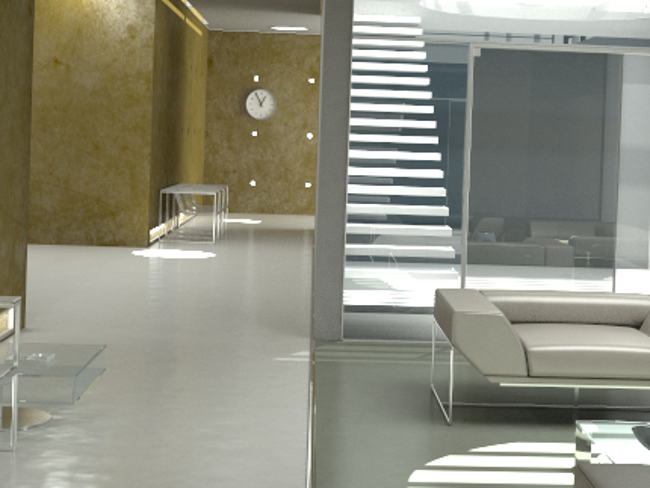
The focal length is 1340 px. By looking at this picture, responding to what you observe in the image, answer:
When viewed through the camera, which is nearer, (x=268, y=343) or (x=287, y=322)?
(x=268, y=343)

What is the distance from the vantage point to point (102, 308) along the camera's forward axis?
35.2 feet

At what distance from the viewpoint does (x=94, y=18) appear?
1628 centimetres

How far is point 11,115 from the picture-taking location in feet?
29.2

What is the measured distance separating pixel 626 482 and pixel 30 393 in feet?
12.0

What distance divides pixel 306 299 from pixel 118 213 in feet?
17.7

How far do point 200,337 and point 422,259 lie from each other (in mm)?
1626

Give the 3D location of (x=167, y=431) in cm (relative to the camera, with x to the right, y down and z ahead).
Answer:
(-74, 87, 641)

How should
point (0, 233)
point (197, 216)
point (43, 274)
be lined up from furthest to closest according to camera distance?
point (197, 216) → point (43, 274) → point (0, 233)

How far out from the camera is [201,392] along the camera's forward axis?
7388 millimetres

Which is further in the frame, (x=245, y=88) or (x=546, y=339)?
(x=245, y=88)

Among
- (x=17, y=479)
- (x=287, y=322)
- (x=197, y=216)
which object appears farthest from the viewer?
(x=197, y=216)

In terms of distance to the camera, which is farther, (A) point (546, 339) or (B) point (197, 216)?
(B) point (197, 216)

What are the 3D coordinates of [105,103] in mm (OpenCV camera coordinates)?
(-2654, -1706, 16354)

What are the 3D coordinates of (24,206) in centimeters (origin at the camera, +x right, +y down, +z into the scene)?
(-207, -27, 944)

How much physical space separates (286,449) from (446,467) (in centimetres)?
75

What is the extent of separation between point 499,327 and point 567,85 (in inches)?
123

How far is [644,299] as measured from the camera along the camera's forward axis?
7.38 m

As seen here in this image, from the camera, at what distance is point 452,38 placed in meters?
9.25

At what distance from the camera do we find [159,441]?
618cm

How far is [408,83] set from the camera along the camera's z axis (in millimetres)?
9267

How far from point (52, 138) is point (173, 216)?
3.00 metres

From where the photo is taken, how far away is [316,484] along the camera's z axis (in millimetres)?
5497
